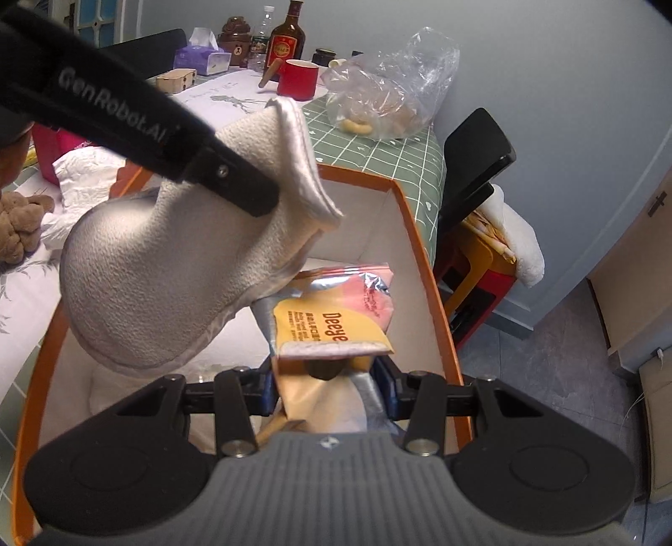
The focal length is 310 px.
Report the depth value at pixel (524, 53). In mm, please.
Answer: Roughly 598 millimeters.
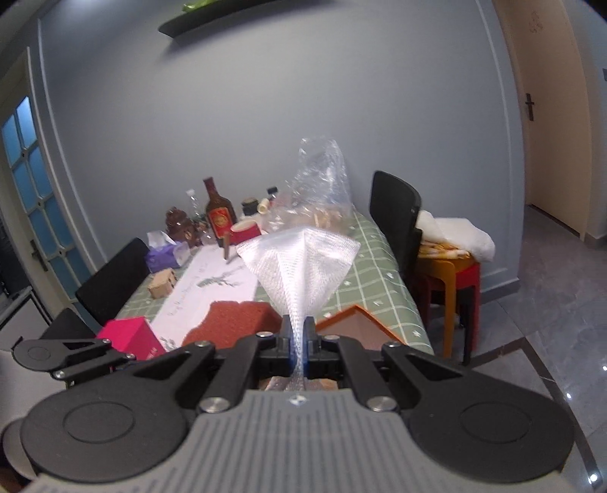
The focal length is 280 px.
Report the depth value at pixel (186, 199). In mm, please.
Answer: Roughly 1110 millimeters.
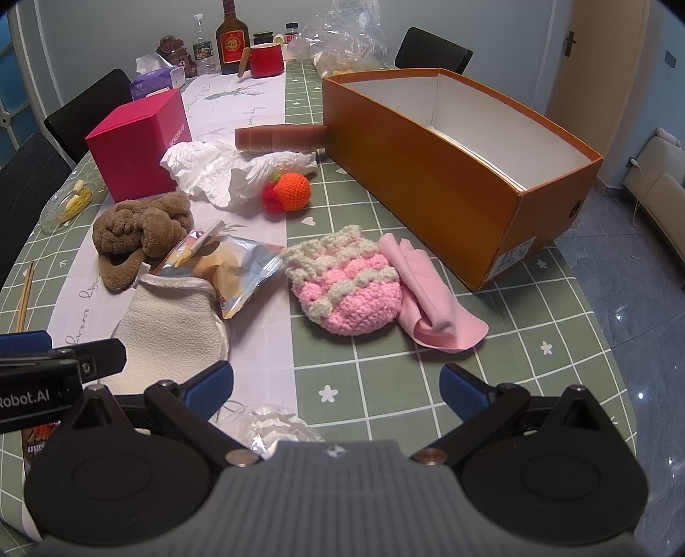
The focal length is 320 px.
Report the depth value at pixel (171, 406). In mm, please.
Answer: Roughly 66 millimeters.
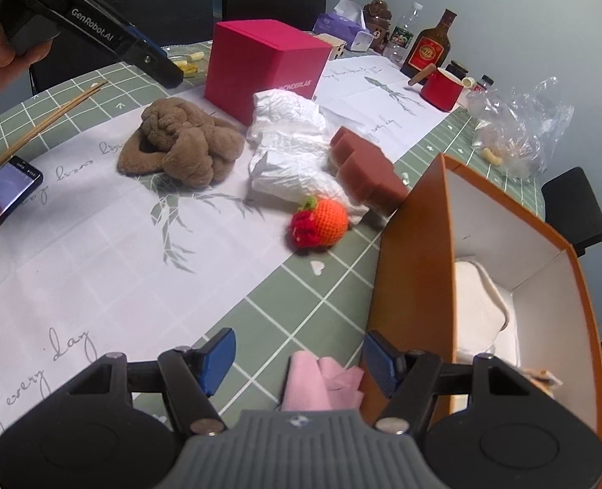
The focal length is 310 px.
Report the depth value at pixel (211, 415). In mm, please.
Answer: Roughly 56 millimeters.
